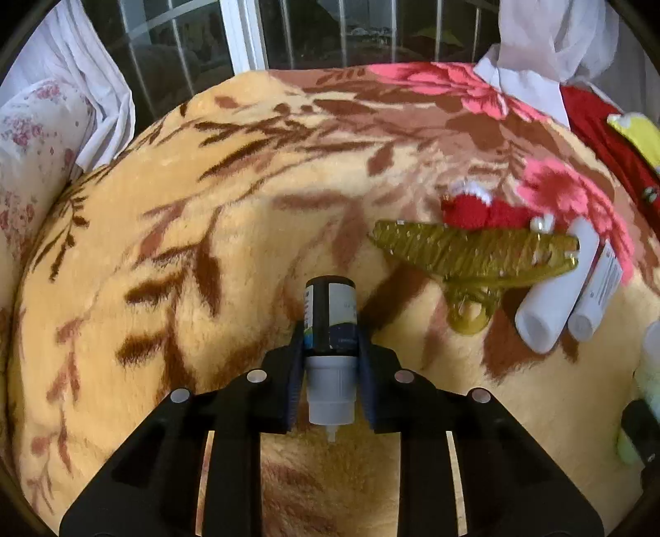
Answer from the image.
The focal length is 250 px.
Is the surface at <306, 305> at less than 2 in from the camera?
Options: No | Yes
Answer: No
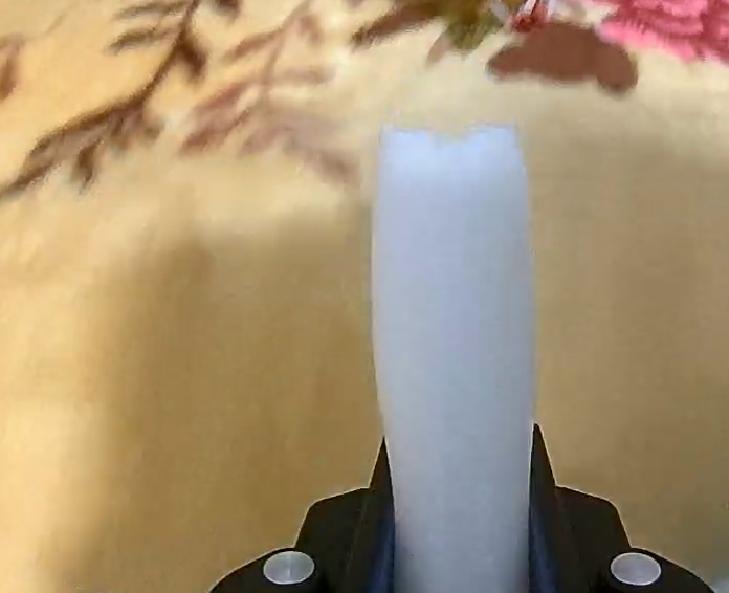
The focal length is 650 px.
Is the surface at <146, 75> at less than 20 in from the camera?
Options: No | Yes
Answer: Yes
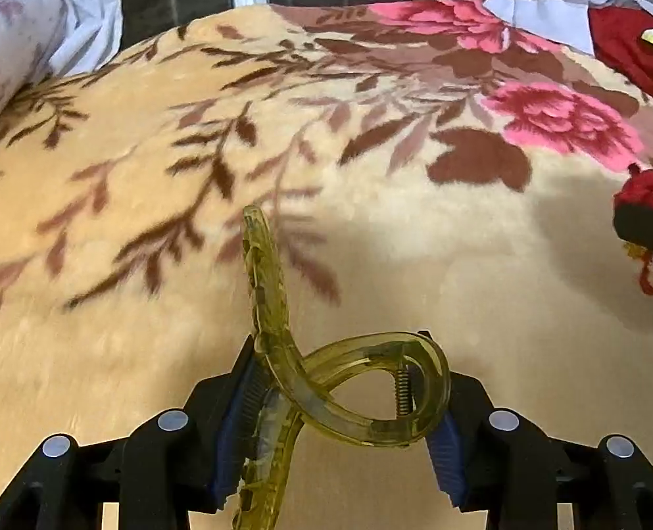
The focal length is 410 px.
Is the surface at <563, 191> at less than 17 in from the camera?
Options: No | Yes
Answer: Yes
